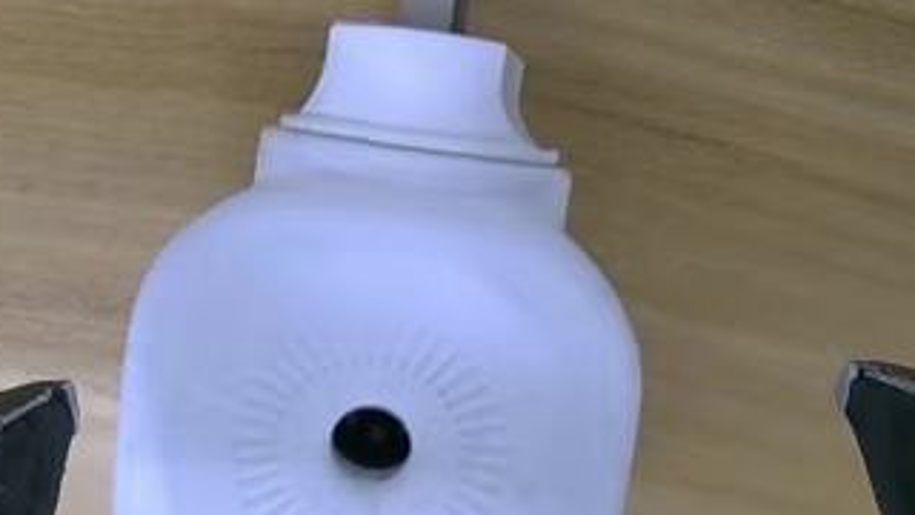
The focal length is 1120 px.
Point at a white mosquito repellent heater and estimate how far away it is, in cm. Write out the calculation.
Location: (376, 444)
Opposite edges: (161, 257), (630, 326)
Size in the image = √((630 − 161)² + (326 − 257)²) = 474 px
Actual size ≈ 4.5 cm
Depth = focal length × actual size ÷ size in the image = 1120 × 4.5 ÷ 474 = 10.6 cm
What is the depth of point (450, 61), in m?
0.113
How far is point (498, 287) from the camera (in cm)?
10.3
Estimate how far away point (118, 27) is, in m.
0.159
